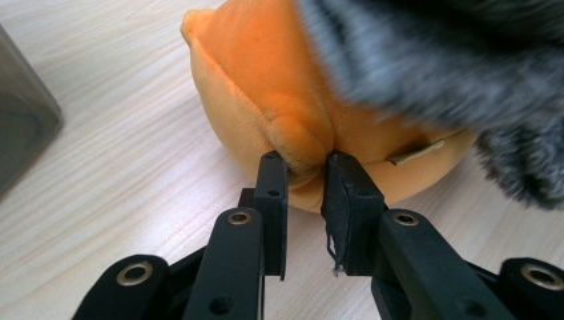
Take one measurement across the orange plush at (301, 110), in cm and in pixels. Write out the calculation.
Real size ~ 13.3 cm
Endpoints: (184, 24), (413, 193)
Size in pixels = sqrt((413 - 184)**2 + (193 - 24)**2) = 285 px
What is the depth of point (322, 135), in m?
0.100
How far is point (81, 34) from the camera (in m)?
0.253
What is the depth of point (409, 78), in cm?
6.3
